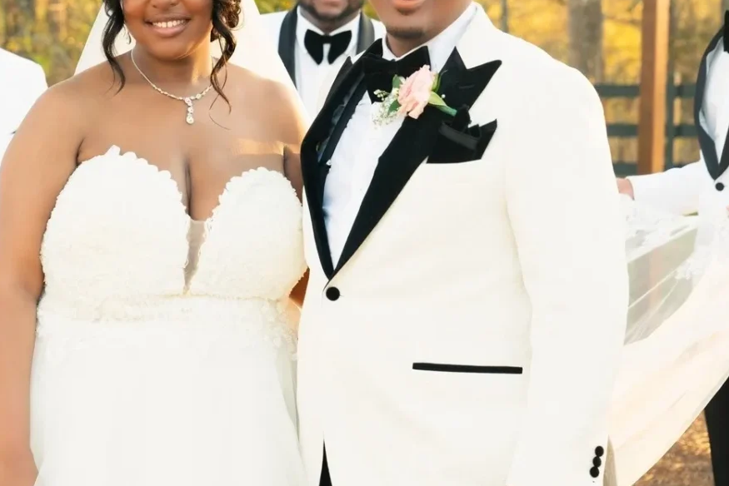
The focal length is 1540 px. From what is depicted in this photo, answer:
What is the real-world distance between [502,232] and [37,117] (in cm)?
111

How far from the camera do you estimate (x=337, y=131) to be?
3422mm

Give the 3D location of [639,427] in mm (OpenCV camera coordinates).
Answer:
(750, 503, 4296)

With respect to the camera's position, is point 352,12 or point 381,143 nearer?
point 381,143

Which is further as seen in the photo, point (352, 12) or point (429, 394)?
point (352, 12)

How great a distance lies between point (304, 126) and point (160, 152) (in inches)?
16.6

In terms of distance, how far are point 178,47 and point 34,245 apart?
1.88 ft

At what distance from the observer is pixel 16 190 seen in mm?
3436

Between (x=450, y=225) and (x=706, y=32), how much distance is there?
85.7 feet

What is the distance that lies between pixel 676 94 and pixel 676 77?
453cm

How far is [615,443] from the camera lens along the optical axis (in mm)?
4211

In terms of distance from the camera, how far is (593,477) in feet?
10.4

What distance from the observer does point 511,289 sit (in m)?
3.19

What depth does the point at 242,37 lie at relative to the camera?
3.95 m

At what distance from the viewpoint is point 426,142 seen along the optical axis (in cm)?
318

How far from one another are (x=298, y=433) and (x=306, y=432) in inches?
5.4

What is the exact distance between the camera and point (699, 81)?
569cm

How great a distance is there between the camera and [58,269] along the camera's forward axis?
3494 mm

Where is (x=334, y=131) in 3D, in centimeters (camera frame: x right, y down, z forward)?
(-7, -25, 343)

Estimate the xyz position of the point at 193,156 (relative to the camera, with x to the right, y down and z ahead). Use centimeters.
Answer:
(-40, -20, 358)
